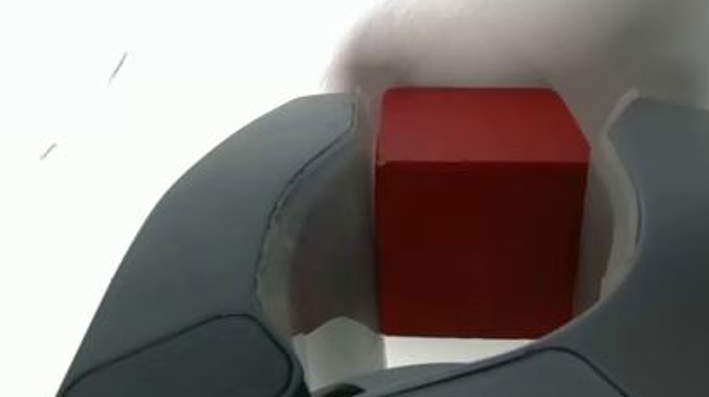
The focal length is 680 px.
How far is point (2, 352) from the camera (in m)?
0.199
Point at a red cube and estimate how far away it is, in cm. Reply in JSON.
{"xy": [479, 202], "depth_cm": 11.6}
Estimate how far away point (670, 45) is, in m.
0.145
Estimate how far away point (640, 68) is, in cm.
14.7
